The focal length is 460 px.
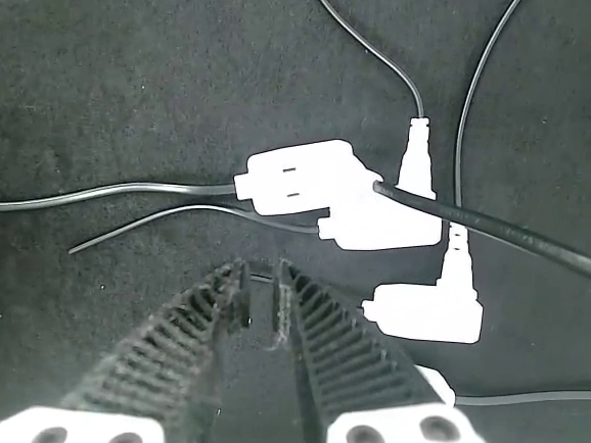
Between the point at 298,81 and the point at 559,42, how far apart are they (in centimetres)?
13.8

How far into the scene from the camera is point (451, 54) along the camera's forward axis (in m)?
0.237

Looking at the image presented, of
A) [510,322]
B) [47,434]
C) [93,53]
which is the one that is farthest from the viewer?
[510,322]

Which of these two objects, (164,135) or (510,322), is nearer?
(164,135)

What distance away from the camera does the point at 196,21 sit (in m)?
0.225

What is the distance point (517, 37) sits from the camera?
0.238 m

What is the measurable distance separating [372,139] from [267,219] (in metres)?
0.071

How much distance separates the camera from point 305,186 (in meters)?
0.223

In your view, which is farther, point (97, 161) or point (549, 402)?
point (549, 402)

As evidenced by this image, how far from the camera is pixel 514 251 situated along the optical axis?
0.270 meters

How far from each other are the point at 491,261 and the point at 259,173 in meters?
0.147

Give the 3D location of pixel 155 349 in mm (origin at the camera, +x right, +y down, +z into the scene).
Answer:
(-31, 28, 103)

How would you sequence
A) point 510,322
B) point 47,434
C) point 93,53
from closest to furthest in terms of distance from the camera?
point 47,434 < point 93,53 < point 510,322

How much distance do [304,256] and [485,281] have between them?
11.0cm

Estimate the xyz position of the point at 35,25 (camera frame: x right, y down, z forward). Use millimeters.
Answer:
(-125, -94, 221)

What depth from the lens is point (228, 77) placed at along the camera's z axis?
0.760 feet

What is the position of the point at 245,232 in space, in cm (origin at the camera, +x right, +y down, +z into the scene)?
(-2.7, 0.6, 24.9)

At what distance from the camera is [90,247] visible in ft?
0.804

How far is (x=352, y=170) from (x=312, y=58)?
63mm

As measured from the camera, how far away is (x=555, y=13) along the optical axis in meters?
0.237

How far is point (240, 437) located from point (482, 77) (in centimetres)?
24.5

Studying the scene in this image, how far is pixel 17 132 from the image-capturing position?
231mm
